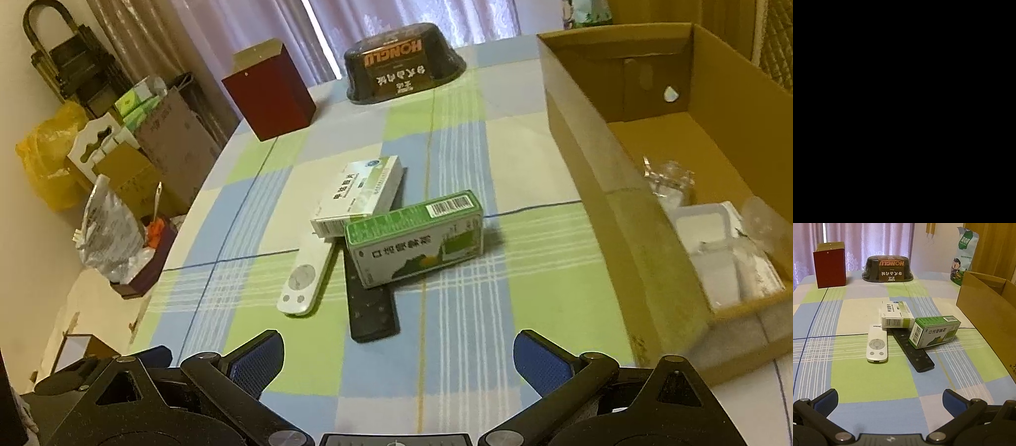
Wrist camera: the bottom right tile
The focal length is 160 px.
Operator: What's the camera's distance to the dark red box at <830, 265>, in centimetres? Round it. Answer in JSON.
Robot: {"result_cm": 47}
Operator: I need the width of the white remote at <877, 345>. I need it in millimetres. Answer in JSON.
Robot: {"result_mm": 40}
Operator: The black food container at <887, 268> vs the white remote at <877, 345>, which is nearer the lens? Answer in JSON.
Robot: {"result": "white remote"}
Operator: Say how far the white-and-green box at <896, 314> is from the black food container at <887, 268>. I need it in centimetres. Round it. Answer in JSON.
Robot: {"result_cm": 30}
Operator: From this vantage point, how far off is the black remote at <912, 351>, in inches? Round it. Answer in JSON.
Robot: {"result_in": 12}
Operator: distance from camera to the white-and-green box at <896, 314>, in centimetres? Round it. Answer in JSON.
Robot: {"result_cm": 35}
